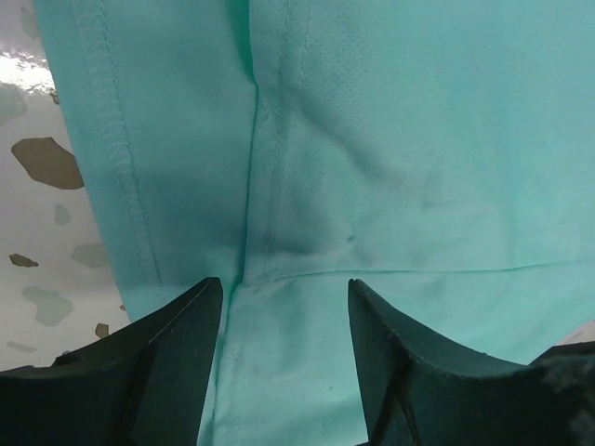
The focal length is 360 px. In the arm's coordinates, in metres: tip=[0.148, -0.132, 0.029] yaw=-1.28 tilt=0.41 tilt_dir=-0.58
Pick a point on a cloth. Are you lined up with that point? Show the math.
Cloth: pixel (285, 149)
Going straight down, the gripper lands at: (270, 255)
Error right in the picture ≈ 0.006 m
Error up in the picture ≈ 0.052 m
Picture right, in the arm's axes = (cos(yaw), sin(yaw)) = (cos(-1.28), sin(-1.28)) = (0.287, -0.958)
Picture up, in the arm's axes = (-sin(yaw), cos(yaw)) = (0.958, 0.287)
Move = error right × picture right + error up × picture up = 0.006 × (0.287, -0.958) + 0.052 × (0.958, 0.287) = (0.052, 0.009) m
New position = tip + move = (0.148, -0.132) + (0.052, 0.009) = (0.200, -0.123) m
Distance to move = √(0.052² + 0.009²) = 0.053 m
Lined up (within 0.02 m)? 0.053 ≥ 0.02, so no
